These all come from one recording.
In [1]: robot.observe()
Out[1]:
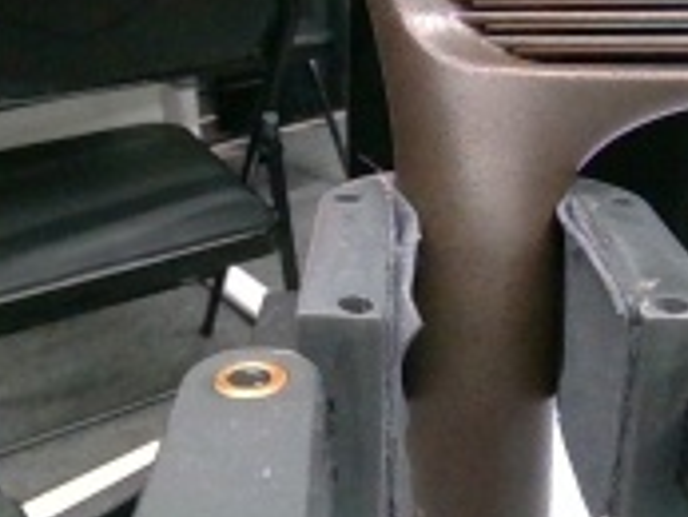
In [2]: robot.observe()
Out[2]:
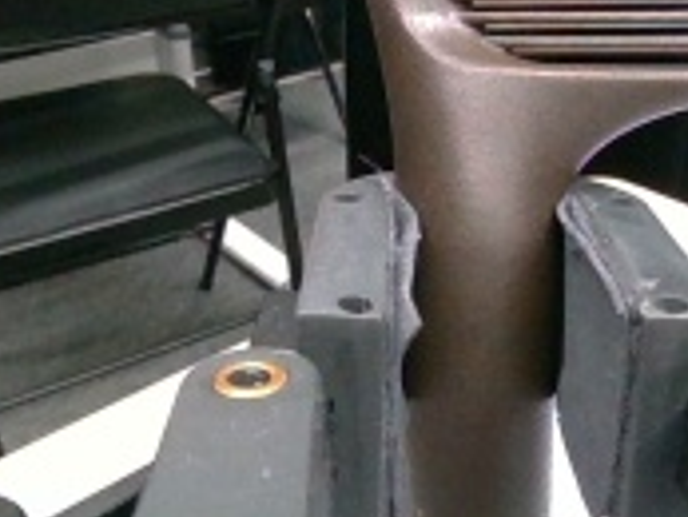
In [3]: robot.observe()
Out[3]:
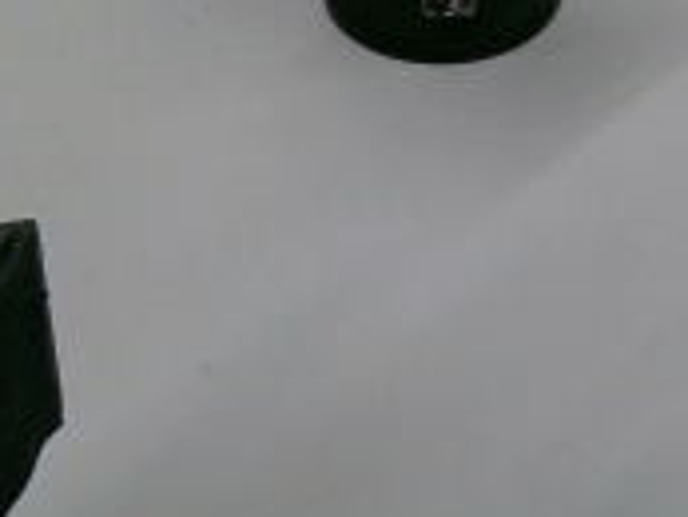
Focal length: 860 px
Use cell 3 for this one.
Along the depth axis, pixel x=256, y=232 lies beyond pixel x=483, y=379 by 0.034m.
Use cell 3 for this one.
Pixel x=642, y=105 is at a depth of 0.257m.
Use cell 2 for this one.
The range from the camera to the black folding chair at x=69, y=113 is 1.176m.
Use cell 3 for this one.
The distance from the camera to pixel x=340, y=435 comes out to 0.199m.
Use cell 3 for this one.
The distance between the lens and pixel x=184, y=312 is 0.224m.
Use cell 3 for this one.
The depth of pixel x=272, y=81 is 0.276m.
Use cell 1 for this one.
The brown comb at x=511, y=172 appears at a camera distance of 0.097m.
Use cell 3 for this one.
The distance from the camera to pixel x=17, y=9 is 0.310m.
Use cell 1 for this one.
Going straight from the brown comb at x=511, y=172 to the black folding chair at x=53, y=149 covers 1.214m.
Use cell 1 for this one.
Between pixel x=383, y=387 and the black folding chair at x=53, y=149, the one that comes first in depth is pixel x=383, y=387.
